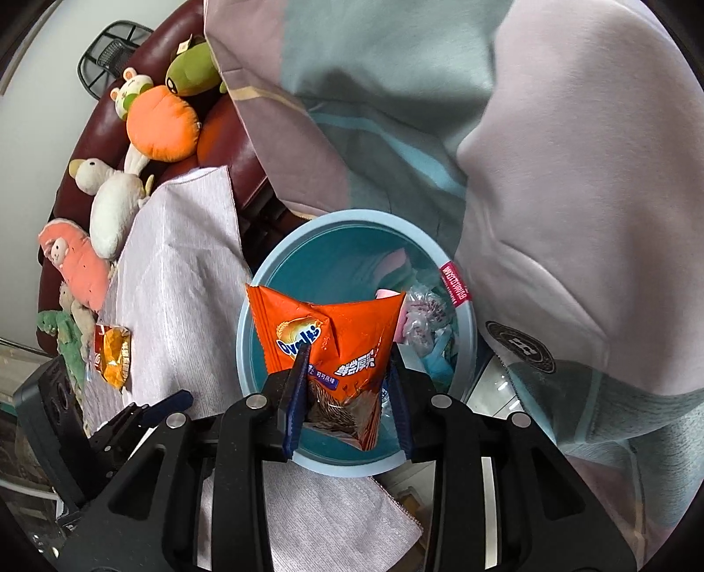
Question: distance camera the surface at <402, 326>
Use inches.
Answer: 14.3 inches

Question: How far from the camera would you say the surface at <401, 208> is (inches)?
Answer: 10.2 inches

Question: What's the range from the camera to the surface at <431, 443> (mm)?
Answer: 62 millimeters

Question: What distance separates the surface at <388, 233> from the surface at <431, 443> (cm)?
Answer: 19.1 centimeters

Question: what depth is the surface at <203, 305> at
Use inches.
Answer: 11.6 inches

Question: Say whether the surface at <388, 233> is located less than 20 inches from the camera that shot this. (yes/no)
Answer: yes

